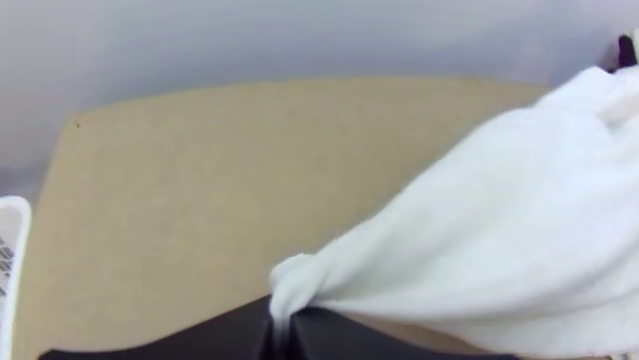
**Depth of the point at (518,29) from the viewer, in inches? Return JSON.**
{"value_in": 19.9}

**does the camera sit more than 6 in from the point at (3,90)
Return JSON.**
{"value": true}

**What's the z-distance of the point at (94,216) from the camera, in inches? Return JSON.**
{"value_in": 11.9}

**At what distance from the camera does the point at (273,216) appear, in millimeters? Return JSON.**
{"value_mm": 322}

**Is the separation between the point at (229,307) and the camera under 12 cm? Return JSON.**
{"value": false}

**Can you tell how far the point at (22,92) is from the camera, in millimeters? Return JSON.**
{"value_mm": 382}

